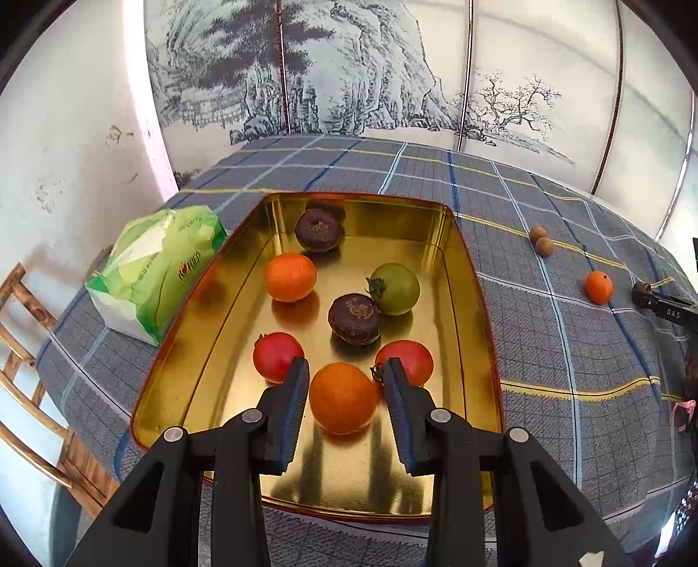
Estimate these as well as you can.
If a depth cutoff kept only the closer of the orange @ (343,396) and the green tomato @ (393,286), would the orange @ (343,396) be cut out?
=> no
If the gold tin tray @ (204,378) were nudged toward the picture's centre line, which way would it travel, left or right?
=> right
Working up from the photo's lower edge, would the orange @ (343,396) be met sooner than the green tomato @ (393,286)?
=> yes
